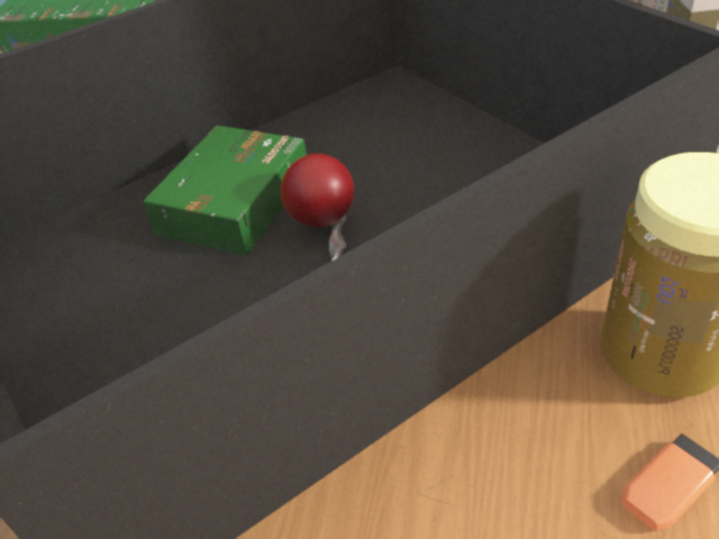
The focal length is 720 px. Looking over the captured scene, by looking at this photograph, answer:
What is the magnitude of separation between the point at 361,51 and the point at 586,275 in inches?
11.81

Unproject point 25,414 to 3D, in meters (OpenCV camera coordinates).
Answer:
(-0.178, 0.077, 0.381)

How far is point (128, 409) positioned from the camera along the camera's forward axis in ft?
0.79

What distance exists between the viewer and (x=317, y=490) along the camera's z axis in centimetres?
33.7

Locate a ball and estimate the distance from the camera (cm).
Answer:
(317, 190), 42.9 cm

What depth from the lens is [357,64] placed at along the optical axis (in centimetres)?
60.4

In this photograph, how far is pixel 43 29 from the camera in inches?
24.60

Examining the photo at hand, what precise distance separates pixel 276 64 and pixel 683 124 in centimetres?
30.7

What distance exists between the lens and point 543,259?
36.0 cm

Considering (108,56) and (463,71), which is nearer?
(108,56)

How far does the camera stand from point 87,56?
46.6 centimetres

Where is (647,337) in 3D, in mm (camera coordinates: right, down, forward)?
(134, 32, 332)

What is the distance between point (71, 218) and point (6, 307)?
87mm

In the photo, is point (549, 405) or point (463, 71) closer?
point (549, 405)

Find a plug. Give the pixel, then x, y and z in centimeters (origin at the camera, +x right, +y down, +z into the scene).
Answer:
[670, 483], at (13.6, 9.4, 31.4)

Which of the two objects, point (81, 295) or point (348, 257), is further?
point (81, 295)

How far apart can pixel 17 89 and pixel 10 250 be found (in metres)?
0.11

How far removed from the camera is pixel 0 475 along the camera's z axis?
223mm

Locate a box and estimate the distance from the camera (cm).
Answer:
(225,190), 46.3 cm

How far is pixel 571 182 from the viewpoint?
0.34 metres
